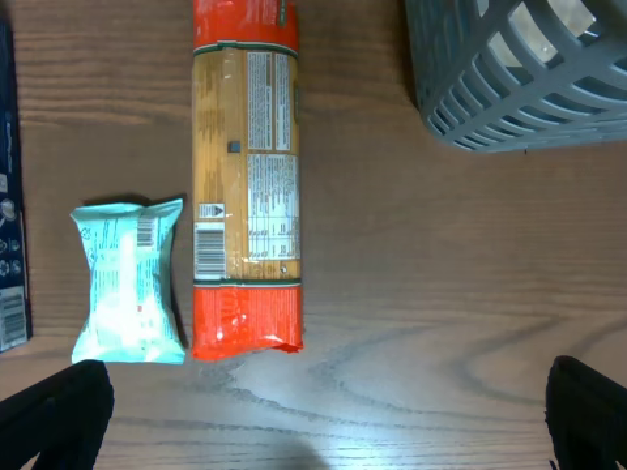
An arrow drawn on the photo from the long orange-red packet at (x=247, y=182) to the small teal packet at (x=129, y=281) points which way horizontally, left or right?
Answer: left
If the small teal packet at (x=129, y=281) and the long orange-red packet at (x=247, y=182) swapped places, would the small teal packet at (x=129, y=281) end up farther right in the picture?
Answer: yes
